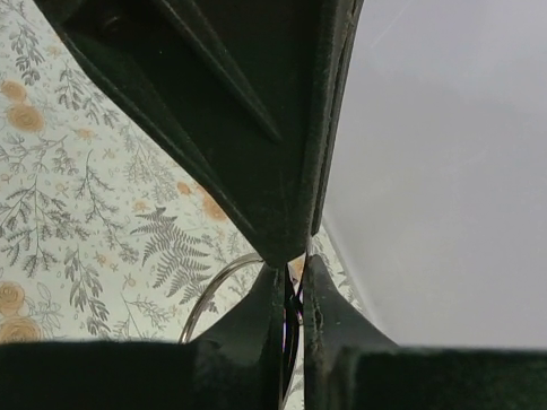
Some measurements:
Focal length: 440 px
The distance from the camera to pixel (x=465, y=7) is 66.4 centimetres.
Of pixel (x=152, y=260) and pixel (x=263, y=123), the one nearer the lens is pixel (x=263, y=123).
In this image, the depth of pixel (x=517, y=279) is roughly 61.7 centimetres.
The camera sees pixel (x=453, y=369) at a depth of 3.2 centimetres.
The actual distance between pixel (x=517, y=279) and pixel (x=367, y=158) is close to 31.5 centimetres.
